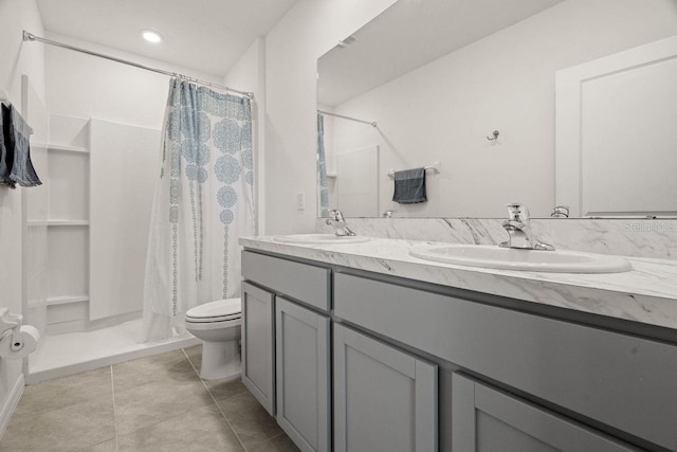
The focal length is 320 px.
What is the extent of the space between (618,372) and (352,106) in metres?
1.63

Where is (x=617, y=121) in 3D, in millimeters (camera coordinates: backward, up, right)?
(-926, 302, 804)

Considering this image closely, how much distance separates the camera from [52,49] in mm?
2547

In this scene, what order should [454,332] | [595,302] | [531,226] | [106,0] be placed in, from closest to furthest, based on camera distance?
[595,302], [454,332], [531,226], [106,0]

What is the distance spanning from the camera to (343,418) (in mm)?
997

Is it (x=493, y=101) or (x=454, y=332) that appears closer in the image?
(x=454, y=332)

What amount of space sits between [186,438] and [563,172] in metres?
1.83

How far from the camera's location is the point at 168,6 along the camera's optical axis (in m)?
2.23

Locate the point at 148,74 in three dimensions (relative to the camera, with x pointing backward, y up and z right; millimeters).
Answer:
(-2928, 1379, -1731)

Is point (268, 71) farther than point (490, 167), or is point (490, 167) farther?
point (268, 71)

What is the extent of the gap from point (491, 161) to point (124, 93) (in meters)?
3.08

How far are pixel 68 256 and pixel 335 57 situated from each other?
260 centimetres

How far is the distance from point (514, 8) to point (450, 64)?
0.27 metres

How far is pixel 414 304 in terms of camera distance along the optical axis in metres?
0.77

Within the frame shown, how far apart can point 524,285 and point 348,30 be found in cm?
173

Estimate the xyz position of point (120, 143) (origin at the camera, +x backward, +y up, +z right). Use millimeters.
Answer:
(-2736, 703, -1861)

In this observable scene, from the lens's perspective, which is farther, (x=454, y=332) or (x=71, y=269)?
(x=71, y=269)

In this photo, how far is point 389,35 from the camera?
5.12 ft

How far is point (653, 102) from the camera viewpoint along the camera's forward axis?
869 millimetres

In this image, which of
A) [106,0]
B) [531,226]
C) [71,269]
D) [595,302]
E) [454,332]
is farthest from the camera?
[71,269]

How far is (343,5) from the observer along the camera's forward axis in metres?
1.83

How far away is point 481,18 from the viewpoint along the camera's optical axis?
123cm

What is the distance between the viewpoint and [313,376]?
1134mm
